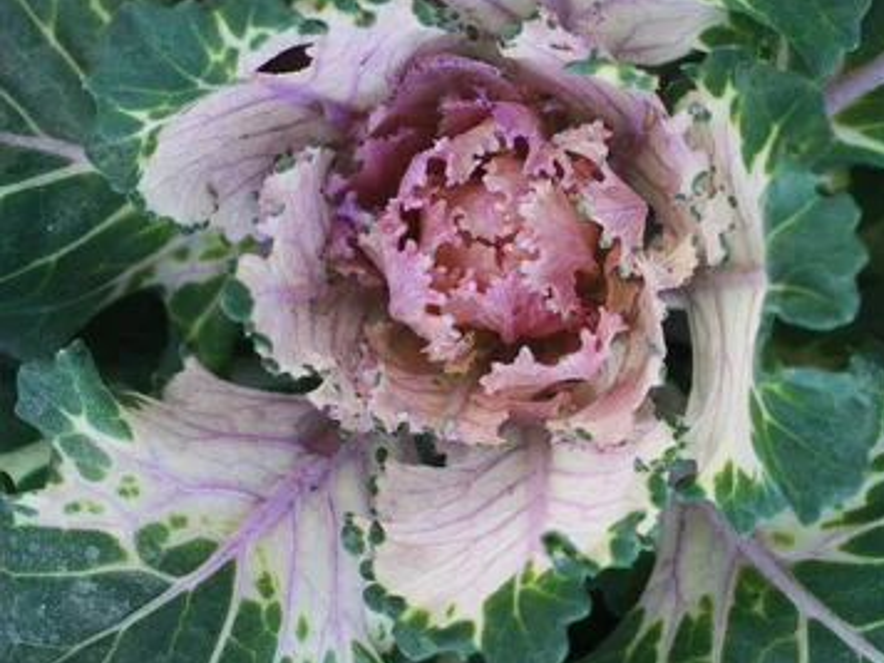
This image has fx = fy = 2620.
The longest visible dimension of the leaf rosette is 7.1 in.
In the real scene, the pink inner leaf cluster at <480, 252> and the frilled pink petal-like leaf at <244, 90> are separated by 2.4 in, point to point.
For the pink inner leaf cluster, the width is 4.0 in.
